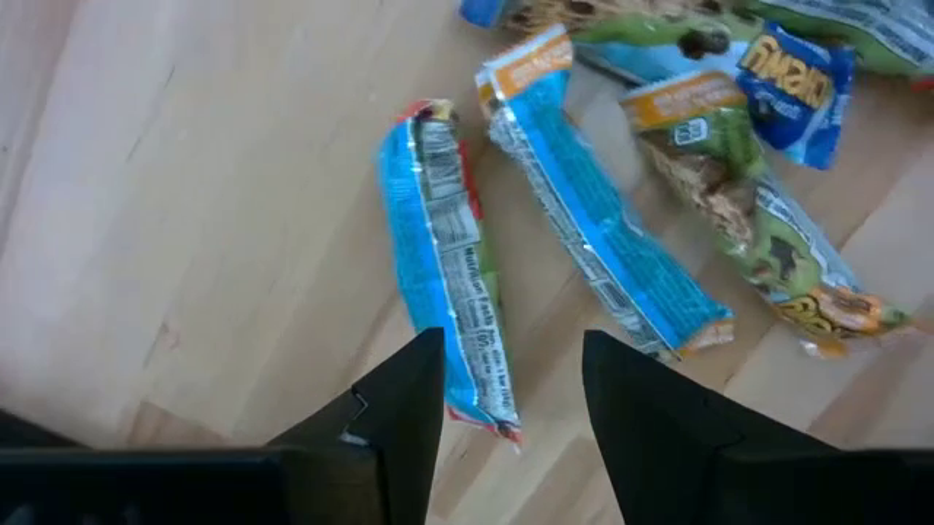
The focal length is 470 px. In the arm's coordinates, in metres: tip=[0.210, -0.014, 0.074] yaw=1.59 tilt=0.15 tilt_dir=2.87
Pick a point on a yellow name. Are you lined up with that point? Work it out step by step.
Yellow name: at (803, 80)
Spot straight below the gripper: (493, 286)
Offset right in the image ≈ 0.093 m
Offset up in the image ≈ 0.067 m
Image right, in the arm's axes = (cos(yaw), sin(yaw)) = (cos(1.59), sin(1.59)) = (-0.019, 1.000)
Image up, in the arm's axes = (-sin(yaw), cos(yaw)) = (-1.000, -0.019)
Move = offset right × image right + offset up × image up = 0.093 × (-0.019, 1.000) + 0.067 × (-1.000, -0.019) = (-0.069, 0.092) m
Target = tip + move = (0.210, -0.014) + (-0.069, 0.092) = (0.141, 0.078) m
Length of the move = √((-0.069)² + 0.092²) = 0.115 m
Lined up (within 0.02 m)? 0.115 ≥ 0.02, so no
